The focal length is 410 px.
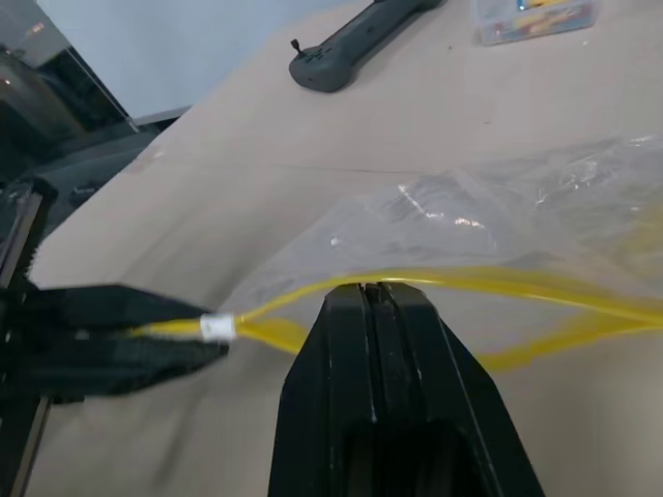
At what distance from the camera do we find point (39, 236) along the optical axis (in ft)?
0.493

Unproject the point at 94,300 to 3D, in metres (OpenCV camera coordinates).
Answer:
(-0.077, 0.017, 0.135)

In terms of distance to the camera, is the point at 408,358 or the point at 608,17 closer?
the point at 408,358

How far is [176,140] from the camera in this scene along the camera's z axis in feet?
1.880

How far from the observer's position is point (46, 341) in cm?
13.0

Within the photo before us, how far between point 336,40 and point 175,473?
409mm

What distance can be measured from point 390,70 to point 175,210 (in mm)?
258

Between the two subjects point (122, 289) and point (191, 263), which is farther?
point (191, 263)

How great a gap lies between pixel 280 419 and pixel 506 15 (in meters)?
0.402

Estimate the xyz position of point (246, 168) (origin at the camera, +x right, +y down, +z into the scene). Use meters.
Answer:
(-0.079, -0.081, 0.405)

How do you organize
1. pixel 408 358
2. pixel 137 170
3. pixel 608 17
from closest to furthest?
pixel 408 358, pixel 608 17, pixel 137 170

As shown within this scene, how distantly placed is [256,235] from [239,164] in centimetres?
13.5

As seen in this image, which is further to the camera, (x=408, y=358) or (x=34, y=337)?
(x=34, y=337)

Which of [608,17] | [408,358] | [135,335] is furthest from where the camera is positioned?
[608,17]

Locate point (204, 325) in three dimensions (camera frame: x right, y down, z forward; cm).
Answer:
(-3.7, 2.3, 12.5)

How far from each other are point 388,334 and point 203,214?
0.335m

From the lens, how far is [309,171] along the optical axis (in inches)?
13.50

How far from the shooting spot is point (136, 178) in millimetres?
543

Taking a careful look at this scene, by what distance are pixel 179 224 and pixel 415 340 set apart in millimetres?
358

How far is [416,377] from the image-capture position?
6.2cm

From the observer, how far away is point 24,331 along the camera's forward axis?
0.131 meters

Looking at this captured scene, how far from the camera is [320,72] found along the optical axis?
1.337 ft

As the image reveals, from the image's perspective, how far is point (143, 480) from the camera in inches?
8.15
